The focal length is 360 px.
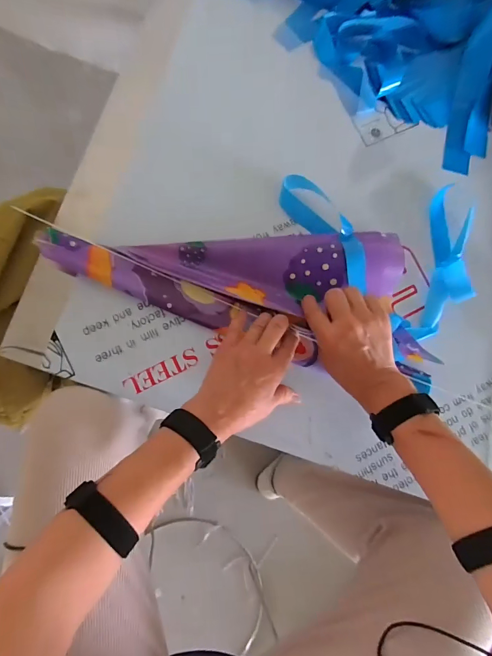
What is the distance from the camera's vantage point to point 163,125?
501 mm

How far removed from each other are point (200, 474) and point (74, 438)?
56.8cm

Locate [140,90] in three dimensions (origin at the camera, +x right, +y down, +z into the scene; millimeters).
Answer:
(-145, -320, 501)

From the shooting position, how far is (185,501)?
0.82m

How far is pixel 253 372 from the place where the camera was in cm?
39.8

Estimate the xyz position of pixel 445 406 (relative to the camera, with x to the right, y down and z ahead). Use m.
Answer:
(0.262, 0.105, 0.498)

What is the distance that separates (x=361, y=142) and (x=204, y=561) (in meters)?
0.88

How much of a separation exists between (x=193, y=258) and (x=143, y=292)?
3.07 inches

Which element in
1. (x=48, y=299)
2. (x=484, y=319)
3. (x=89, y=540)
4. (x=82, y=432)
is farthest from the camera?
(x=484, y=319)

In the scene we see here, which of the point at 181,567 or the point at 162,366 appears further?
the point at 181,567

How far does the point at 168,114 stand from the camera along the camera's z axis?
19.84 inches

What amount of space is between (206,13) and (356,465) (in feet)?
2.15

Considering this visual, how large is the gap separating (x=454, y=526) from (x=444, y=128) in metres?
0.53

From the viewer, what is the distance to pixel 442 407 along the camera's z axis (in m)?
0.50

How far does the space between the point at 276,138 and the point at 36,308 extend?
39.8 cm

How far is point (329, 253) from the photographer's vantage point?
46.9 centimetres

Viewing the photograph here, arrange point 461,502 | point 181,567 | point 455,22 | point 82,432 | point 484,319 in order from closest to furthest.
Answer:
point 461,502 → point 82,432 → point 484,319 → point 455,22 → point 181,567

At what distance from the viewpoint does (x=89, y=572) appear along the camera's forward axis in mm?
263

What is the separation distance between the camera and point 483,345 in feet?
1.70

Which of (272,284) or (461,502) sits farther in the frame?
(272,284)

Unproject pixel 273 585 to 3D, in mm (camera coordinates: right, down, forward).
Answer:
(60, 593, 813)

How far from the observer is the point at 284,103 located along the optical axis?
53.6 centimetres
